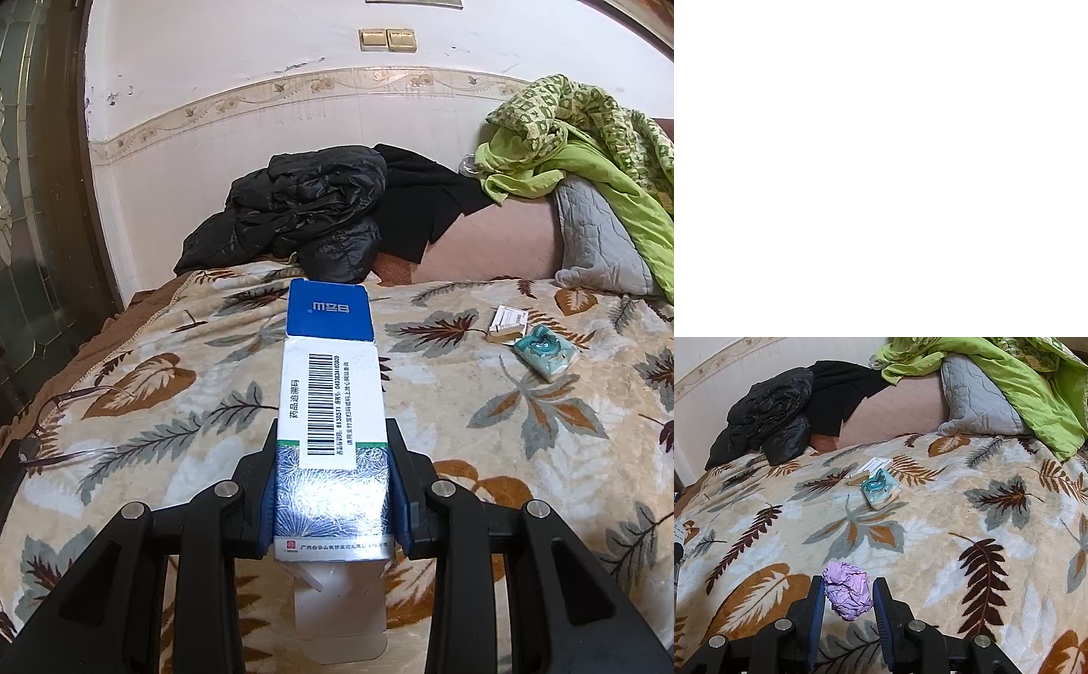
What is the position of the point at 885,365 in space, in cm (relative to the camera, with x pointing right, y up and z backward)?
(3.5, 50.3, -67.8)

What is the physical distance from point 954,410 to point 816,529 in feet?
1.75

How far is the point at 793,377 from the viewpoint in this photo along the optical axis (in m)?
0.63

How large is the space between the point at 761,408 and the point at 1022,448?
81.2cm

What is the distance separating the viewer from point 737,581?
0.26m

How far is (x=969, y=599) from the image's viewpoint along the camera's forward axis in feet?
0.65

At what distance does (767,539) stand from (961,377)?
68.2 centimetres

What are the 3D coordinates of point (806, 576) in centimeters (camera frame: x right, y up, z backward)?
(-9.3, -9.1, -25.8)

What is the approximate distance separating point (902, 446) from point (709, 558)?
0.54 m

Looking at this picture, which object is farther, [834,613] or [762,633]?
[834,613]

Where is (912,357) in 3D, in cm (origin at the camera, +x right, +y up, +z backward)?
(13.4, 52.9, -65.5)

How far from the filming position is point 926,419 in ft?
2.27

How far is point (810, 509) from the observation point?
0.39 metres

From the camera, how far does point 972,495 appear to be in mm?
346

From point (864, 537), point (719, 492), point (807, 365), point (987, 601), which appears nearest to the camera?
point (987, 601)

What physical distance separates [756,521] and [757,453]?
392mm

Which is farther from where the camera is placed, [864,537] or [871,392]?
[871,392]

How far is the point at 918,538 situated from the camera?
0.966ft

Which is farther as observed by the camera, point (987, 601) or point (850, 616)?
point (987, 601)

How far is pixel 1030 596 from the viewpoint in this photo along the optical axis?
18.2 centimetres

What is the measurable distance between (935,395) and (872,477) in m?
0.46

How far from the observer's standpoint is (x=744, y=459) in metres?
0.66

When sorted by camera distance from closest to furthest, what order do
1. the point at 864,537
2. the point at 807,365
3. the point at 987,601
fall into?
the point at 987,601 → the point at 864,537 → the point at 807,365
